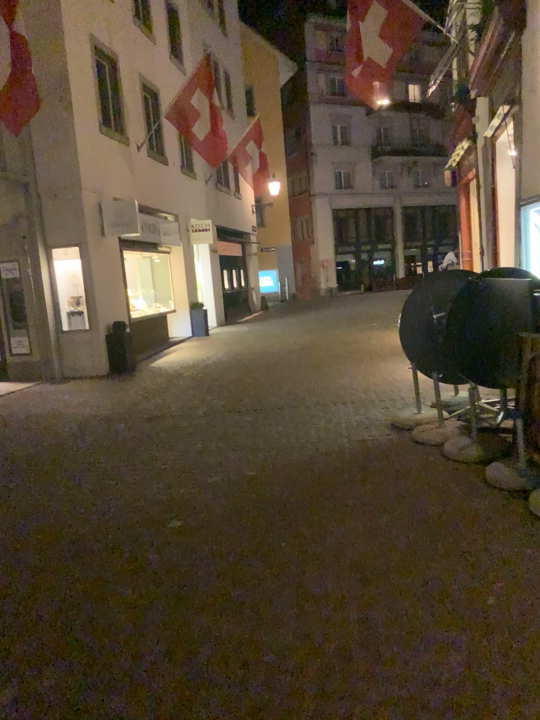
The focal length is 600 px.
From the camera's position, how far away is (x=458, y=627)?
2338 mm

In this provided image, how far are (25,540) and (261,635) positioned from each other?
6.62 feet

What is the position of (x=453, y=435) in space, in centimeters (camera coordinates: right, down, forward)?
(140, 64, 457)

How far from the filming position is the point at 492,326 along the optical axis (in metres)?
4.50

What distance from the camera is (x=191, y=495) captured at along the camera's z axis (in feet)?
13.8

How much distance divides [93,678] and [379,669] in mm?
1127

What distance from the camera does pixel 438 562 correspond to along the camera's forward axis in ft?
9.28

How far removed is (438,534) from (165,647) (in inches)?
58.0

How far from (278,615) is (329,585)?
31 centimetres

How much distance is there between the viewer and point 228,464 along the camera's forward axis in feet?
15.6

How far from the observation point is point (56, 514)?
4.15 metres

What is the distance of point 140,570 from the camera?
3186 millimetres

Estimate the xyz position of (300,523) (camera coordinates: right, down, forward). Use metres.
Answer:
(0.19, 0.99, 3.48)

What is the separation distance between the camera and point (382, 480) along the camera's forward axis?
3.96m

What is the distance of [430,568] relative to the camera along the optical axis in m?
2.79

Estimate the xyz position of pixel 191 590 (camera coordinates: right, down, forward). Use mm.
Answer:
(-375, 1154, 2900)

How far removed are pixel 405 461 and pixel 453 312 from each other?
1316 mm
